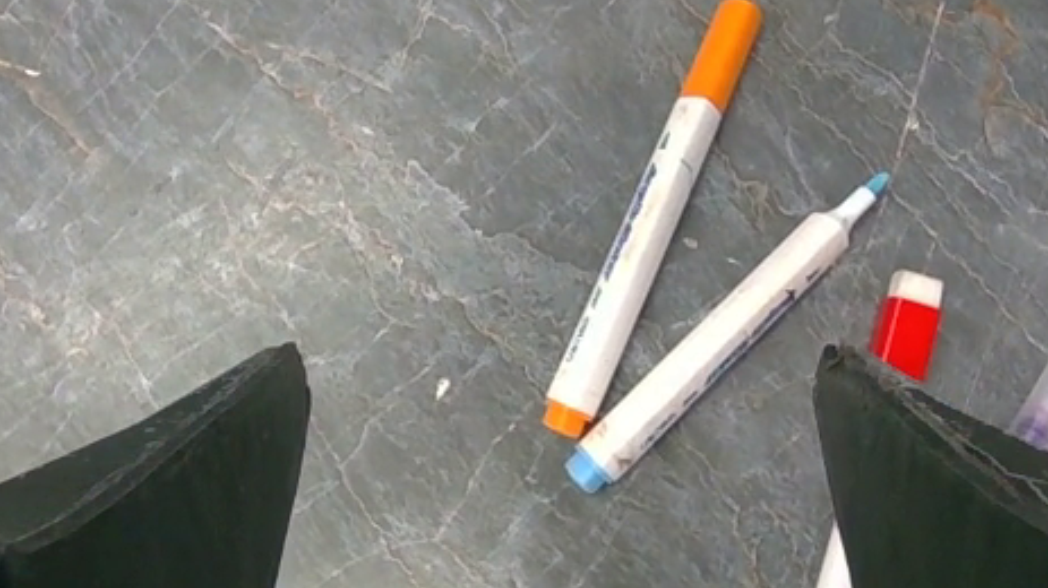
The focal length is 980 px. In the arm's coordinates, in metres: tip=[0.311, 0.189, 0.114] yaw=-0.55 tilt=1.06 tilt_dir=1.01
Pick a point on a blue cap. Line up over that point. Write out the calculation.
Blue cap: at (585, 469)
Going straight down, the gripper lands at: (552, 389)
Gap right in the picture: about 0.007 m
Gap up in the picture: about -0.019 m
Picture right, in the arm's axes = (cos(yaw), sin(yaw)) = (cos(-0.55), sin(-0.55)) = (0.853, -0.523)
Picture up, in the arm's axes = (-sin(yaw), cos(yaw)) = (0.523, 0.853)
Move = gap right * picture right + gap up * picture up = 0.007 * (0.853, -0.523) + (-0.019) * (0.523, 0.853) = (-0.004, -0.020) m
New position = tip + move = (0.311, 0.189) + (-0.004, -0.020) = (0.307, 0.169) m
Length of the move = sqrt((-0.004)^2 + (-0.020)^2) = 0.02040 m
Lined up to begin with (within 0.02 m)? 0.02040 >= 0.02, so no
